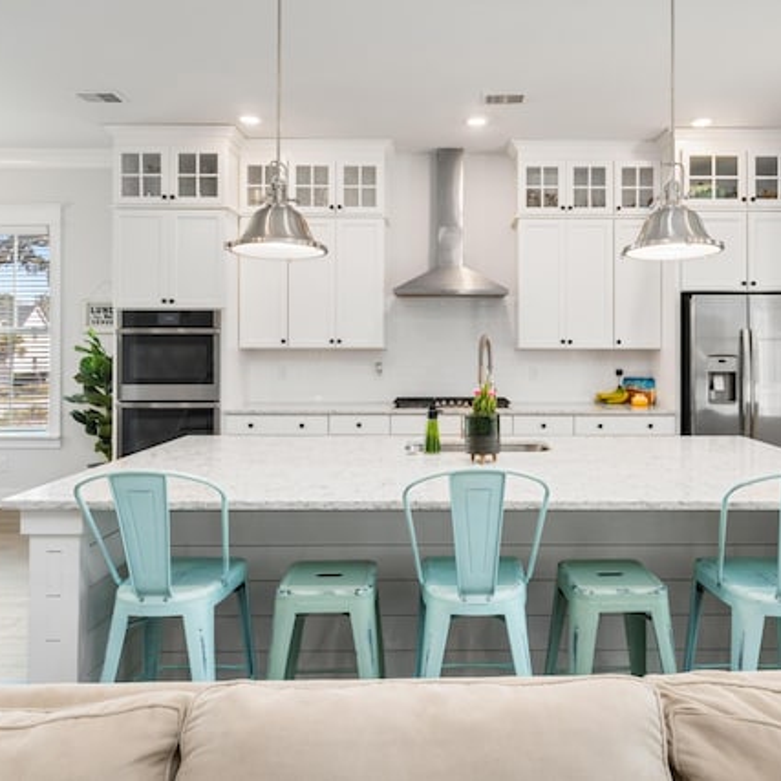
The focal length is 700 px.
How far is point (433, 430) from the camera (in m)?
2.84
